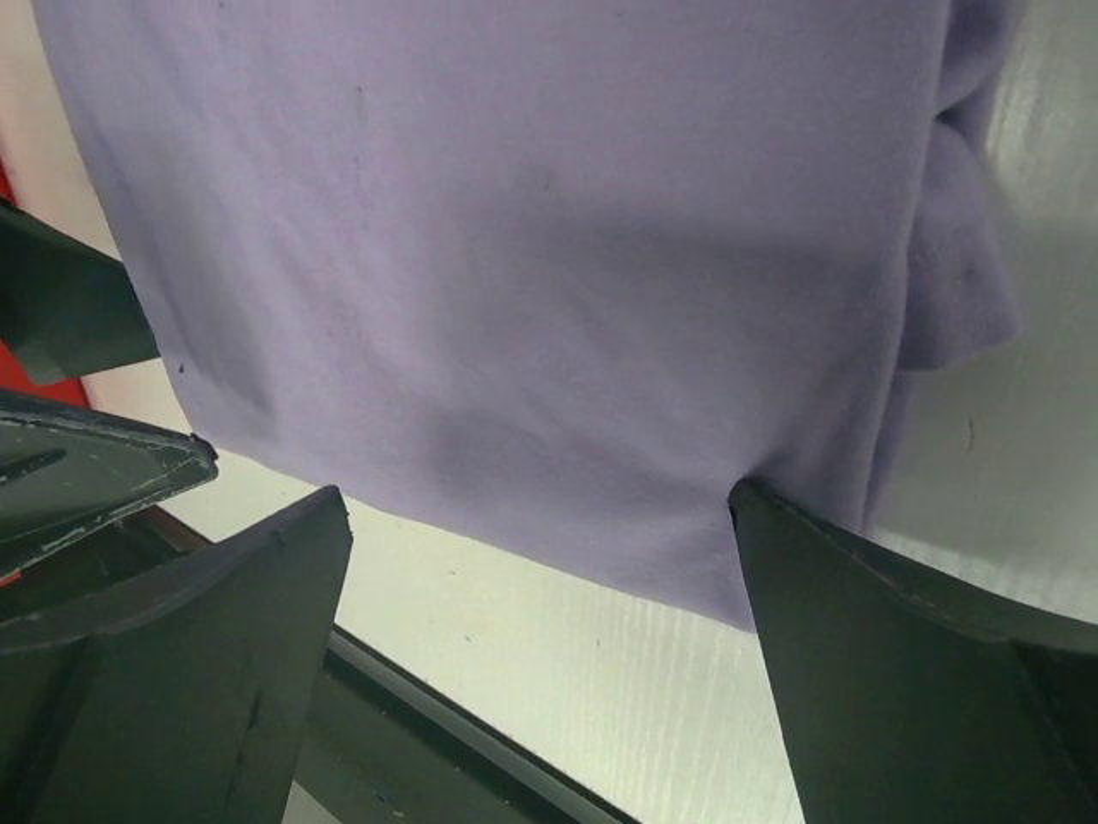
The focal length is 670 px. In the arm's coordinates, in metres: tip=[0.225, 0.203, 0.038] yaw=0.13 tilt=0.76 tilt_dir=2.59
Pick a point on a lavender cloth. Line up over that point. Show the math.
Lavender cloth: pixel (532, 273)
Going straight down, the gripper lands at: (611, 450)
Error right in the picture ≈ -0.023 m
Error up in the picture ≈ 0.042 m
Picture right, in the arm's axes = (cos(yaw), sin(yaw)) = (cos(0.13), sin(0.13)) = (0.992, 0.130)
Picture up, in the arm's axes = (-sin(yaw), cos(yaw)) = (-0.130, 0.992)
Move = error right × picture right + error up × picture up = -0.023 × (0.992, 0.130) + 0.042 × (-0.130, 0.992) = (-0.028, 0.039) m
Goal = tip + move = (0.225, 0.203) + (-0.028, 0.039) = (0.197, 0.242) m
Distance to move = √((-0.028)² + 0.039²) = 0.048 m
Lined up before moving (within 0.02 m)? 0.048 ≥ 0.02, so no
